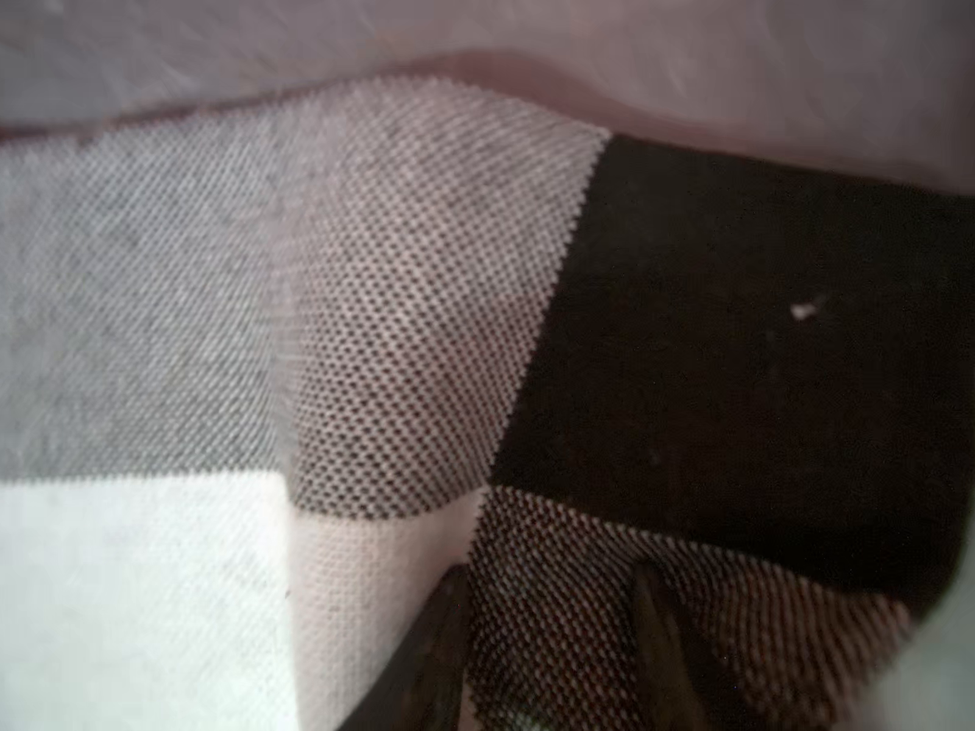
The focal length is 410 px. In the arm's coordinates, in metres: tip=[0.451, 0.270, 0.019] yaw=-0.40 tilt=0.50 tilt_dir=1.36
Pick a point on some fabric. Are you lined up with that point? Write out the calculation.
Fabric: at (447, 343)
Where the gripper would land: (547, 595)
Error right in the image: about -0.021 m
Error up in the image: about 0.054 m
Image right, in the arm's axes = (cos(yaw), sin(yaw)) = (cos(-0.40), sin(-0.40)) = (0.921, -0.389)
Image up, in the arm's axes = (-sin(yaw), cos(yaw)) = (0.389, 0.921)
Move = error right * image right + error up * image up = -0.021 * (0.921, -0.389) + 0.054 * (0.389, 0.921) = (0.002, 0.058) m
Goal = tip + move = (0.451, 0.270) + (0.002, 0.058) = (0.453, 0.328) m
Distance to move = sqrt(0.002^2 + 0.058^2) = 0.058 m
Lined up (within 0.02 m)? 0.058 >= 0.02, so no
